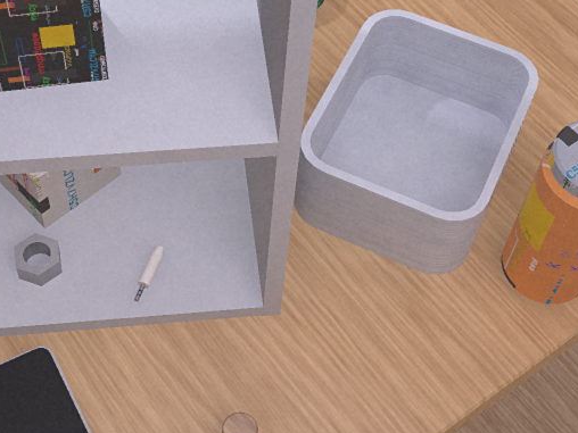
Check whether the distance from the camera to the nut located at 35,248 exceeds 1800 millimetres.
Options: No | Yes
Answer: No
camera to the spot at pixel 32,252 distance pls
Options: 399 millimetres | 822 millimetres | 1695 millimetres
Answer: 822 millimetres
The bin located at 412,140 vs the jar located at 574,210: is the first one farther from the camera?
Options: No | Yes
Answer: Yes
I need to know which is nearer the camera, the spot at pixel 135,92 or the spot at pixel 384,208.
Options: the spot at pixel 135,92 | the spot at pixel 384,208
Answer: the spot at pixel 135,92
